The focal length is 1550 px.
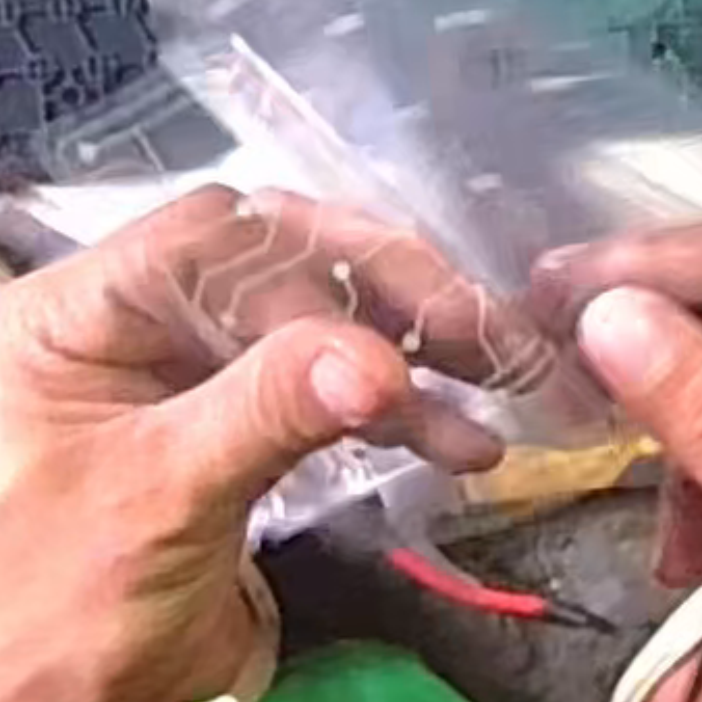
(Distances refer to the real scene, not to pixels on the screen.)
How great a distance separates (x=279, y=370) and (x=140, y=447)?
0.110ft

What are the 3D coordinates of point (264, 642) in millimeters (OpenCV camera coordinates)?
(-38, 129, 704)

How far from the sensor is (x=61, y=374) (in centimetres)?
29.4

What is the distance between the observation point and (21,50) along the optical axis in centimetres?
49.4

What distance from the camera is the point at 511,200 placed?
1.661 ft

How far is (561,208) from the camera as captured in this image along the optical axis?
508mm

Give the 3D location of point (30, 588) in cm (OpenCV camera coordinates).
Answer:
(-5.9, 4.3, 29.4)

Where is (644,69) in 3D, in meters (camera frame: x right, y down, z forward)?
(0.097, -0.093, 0.501)

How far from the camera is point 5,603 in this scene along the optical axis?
295 millimetres

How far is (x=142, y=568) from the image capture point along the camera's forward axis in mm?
288

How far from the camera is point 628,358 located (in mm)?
293

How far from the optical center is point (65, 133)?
503mm

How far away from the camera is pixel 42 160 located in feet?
1.659
